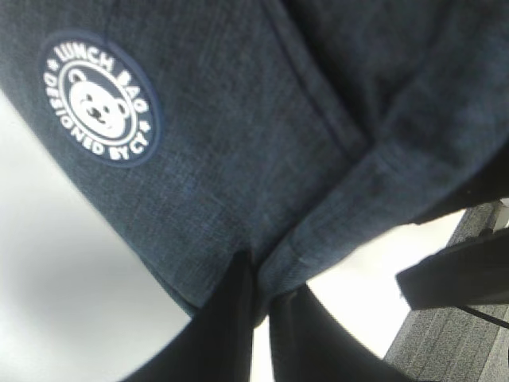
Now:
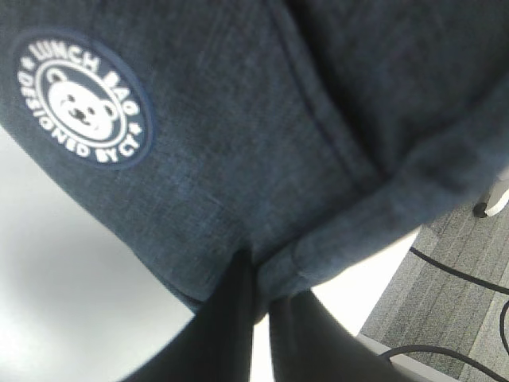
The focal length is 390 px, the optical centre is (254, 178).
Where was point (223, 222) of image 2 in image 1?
moved
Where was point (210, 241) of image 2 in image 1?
moved
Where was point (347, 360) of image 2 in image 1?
on the gripper
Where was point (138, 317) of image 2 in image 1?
hidden
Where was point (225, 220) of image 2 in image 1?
moved
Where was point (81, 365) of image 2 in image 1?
out of view
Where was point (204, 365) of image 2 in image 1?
on the gripper
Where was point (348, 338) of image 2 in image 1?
on the gripper
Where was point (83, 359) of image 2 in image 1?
out of view
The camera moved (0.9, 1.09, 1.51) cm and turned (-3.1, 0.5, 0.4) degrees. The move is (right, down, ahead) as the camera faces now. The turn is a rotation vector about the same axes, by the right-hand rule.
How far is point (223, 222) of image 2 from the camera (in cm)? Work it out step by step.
Same point in image 1: it moved, so can't triangulate
Estimated depth ~ 11.3 cm
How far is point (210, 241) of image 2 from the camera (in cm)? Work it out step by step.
Same point in image 1: it moved, so can't triangulate
Estimated depth ~ 11.7 cm
